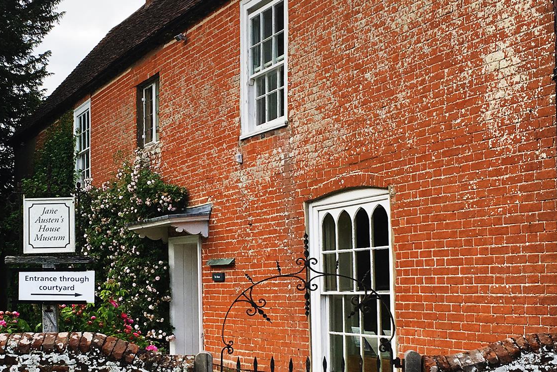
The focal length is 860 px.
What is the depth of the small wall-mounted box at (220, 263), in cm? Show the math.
Endpoints: (205, 263), (235, 262)
True size ≈ 40.6 cm
Size in the image = √((235 − 205)² + (263 − 262)²) = 30 px
Depth = focal length × true size ÷ size in the image = 860 × 40.6 ÷ 30 = 1163.9 cm
